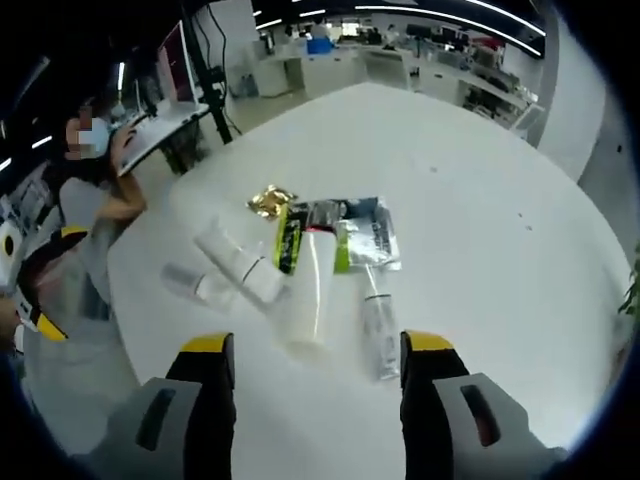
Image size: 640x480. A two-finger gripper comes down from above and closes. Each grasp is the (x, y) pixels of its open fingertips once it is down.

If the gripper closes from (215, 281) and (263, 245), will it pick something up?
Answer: No

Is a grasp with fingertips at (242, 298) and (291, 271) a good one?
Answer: Yes

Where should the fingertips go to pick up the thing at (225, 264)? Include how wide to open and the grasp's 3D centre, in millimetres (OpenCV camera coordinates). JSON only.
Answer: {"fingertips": [[226, 282], [256, 248]], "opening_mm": 61, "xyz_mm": [-97, 32, 264]}

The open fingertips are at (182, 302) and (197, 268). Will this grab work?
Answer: Yes

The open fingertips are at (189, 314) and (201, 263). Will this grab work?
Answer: Yes

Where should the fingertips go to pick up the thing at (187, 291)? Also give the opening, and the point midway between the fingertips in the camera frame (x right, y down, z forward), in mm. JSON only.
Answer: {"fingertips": [[187, 303], [202, 271]], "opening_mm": 51, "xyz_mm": [-166, 63, 252]}

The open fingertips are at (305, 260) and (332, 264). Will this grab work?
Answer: No

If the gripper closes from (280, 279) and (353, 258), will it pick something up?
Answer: No

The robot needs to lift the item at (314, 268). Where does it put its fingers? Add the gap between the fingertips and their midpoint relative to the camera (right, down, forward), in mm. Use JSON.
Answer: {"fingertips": [[288, 263], [345, 295]], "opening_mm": 79, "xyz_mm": [-1, 43, 240]}

